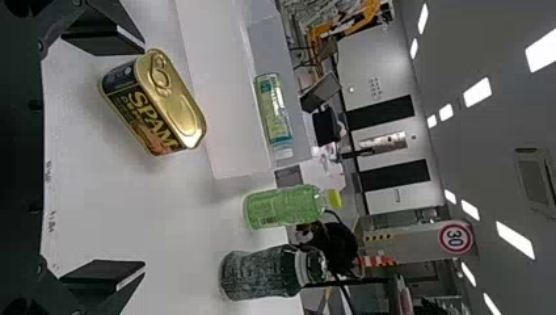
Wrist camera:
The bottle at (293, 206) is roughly 56 mm across.
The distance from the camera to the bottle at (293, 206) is 442 mm.
